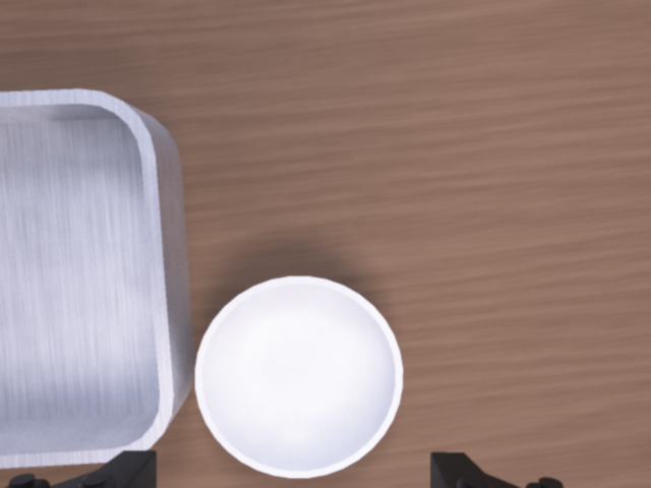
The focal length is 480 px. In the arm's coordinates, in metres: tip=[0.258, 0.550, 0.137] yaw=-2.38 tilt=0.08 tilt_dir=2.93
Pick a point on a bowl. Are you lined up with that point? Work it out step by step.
Bowl: at (298, 376)
Spot straight below the gripper: (301, 352)
Gap right in the picture ≈ -0.001 m
Gap up in the picture ≈ -0.011 m
Picture right, in the arm's axes = (cos(yaw), sin(yaw)) = (cos(-2.38), sin(-2.38)) = (-0.724, -0.690)
Picture up, in the arm's axes = (-sin(yaw), cos(yaw)) = (0.690, -0.724)
Move = gap right × picture right + gap up × picture up = -0.001 × (-0.724, -0.690) + (-0.011) × (0.690, -0.724) = (-0.007, 0.009) m
Goal = tip + move = (0.258, 0.550) + (-0.007, 0.009) = (0.251, 0.559) m
Distance to move = √((-0.007)² + 0.009²) = 0.011 m
Lined up (within 0.02 m)? 0.011 < 0.02, so yes
